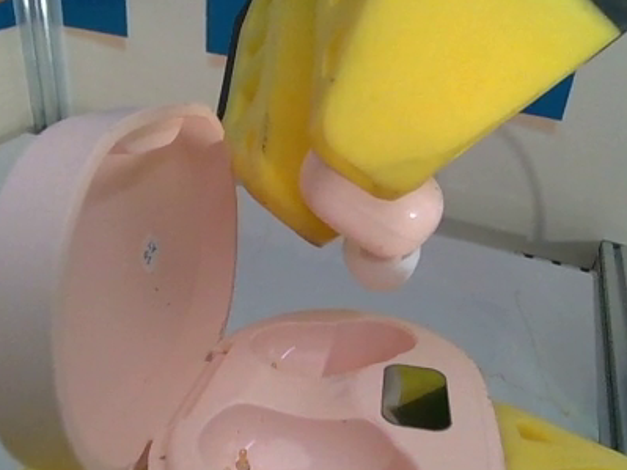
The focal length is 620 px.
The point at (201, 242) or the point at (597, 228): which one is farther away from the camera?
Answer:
The point at (597, 228).
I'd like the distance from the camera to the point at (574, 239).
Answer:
27.4 inches.
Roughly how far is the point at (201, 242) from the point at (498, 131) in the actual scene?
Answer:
24.7 inches.
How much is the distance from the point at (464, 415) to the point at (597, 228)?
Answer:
26.7 inches.
